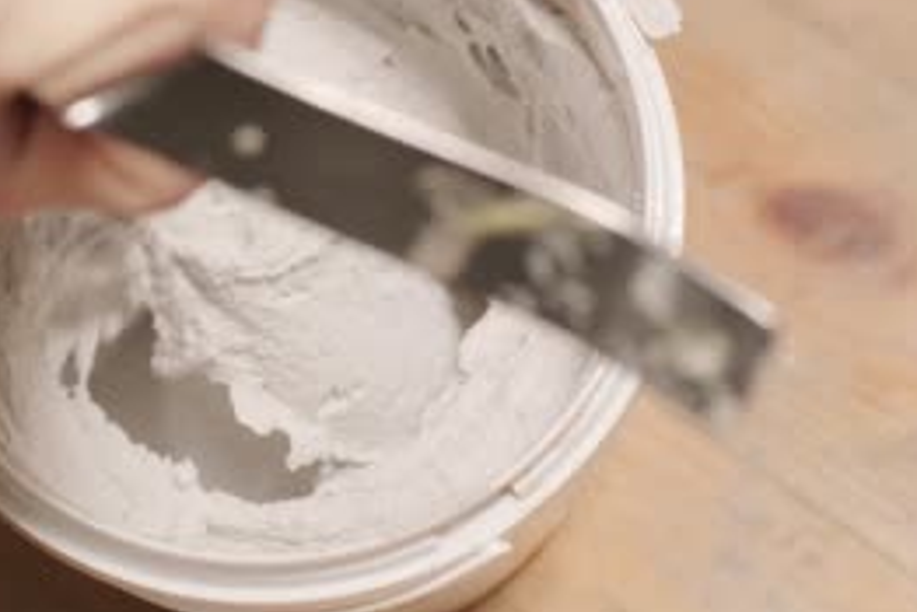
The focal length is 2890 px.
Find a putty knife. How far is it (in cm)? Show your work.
Location: (446, 215)
Edges: (110, 89), (761, 354)
Size in the image = sqrt((761 - 110)^2 + (354 - 89)^2) = 703 px
True size: about 11.3 cm
Depth = focal length * true size / size in the image = 2890 * 11.3 / 703 = 46.5 cm
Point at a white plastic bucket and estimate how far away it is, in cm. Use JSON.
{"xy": [488, 515], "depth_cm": 53.2}
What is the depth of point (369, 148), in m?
0.46
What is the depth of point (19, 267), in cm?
61.7
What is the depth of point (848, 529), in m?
0.63
